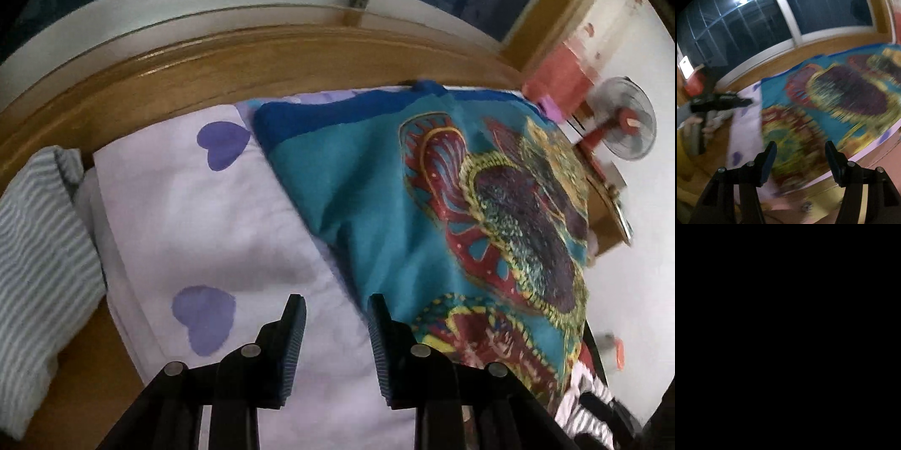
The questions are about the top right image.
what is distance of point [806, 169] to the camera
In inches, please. 5.6 in
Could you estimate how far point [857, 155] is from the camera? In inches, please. 4.9 in
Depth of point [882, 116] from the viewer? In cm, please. 13.9 cm
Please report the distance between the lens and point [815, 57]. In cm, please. 39.8 cm
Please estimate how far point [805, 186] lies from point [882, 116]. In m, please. 0.185 m
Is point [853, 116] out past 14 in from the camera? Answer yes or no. No
